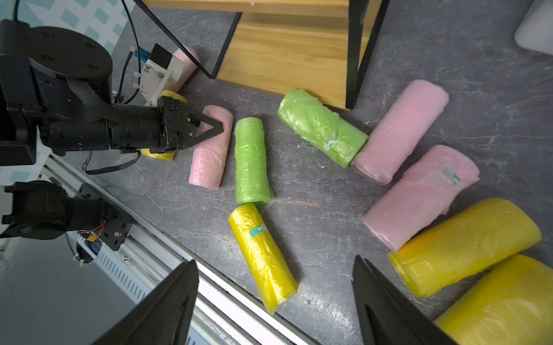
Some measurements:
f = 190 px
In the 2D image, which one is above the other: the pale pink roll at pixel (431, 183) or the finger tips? the pale pink roll at pixel (431, 183)
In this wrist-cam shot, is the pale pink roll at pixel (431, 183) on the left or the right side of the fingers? right
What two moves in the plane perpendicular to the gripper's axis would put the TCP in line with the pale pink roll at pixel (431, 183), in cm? right: 18.2 cm / down: 2.8 cm
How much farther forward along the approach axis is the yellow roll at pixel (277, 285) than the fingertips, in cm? roughly 10.2 cm
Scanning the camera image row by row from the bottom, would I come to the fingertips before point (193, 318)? no
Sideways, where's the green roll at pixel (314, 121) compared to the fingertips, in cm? right: 6.0 cm
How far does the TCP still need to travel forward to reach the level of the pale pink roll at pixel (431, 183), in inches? roughly 5.1 in
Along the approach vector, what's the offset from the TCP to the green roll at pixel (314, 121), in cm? roughly 22.6 cm
